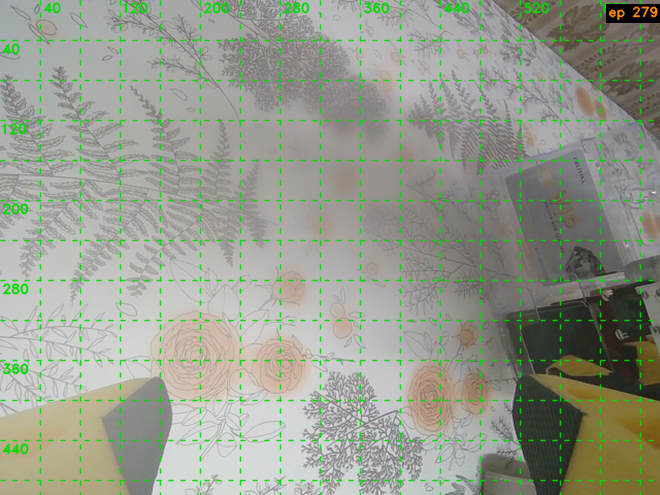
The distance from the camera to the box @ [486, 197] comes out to 32.8 cm.
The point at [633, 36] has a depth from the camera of 48.1 cm.
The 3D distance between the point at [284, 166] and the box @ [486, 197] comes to 18.3 cm.
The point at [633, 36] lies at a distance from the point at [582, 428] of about 59.5 cm.
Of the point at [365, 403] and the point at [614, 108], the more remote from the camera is the point at [614, 108].
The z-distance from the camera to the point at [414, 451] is 23.3 cm.
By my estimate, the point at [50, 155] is 16.6 cm from the camera.
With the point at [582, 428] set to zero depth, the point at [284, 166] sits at 15.9 cm.
